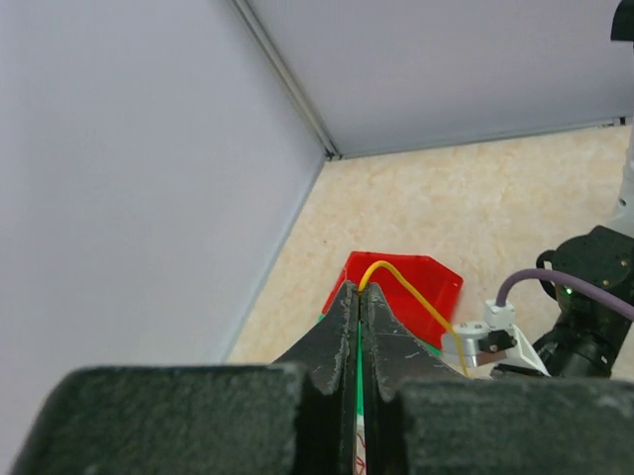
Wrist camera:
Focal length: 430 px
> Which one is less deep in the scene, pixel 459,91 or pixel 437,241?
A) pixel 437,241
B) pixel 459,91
A
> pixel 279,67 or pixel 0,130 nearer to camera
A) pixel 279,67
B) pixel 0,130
B
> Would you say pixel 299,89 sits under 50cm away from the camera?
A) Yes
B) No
B
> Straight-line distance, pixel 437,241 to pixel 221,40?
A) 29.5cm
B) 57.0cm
B
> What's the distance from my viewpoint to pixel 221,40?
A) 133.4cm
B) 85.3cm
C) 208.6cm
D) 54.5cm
B
